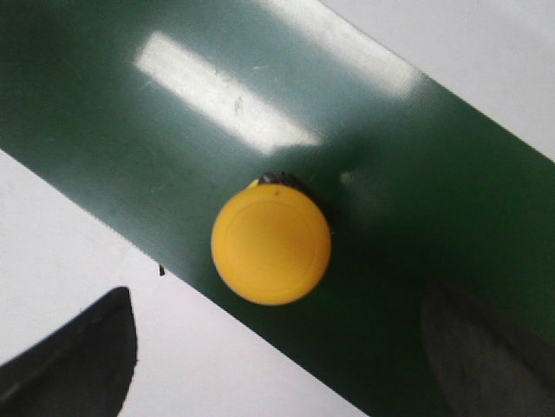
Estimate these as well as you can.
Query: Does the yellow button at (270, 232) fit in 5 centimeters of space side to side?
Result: Yes
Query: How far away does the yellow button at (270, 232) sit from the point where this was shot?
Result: ~11.5 centimeters
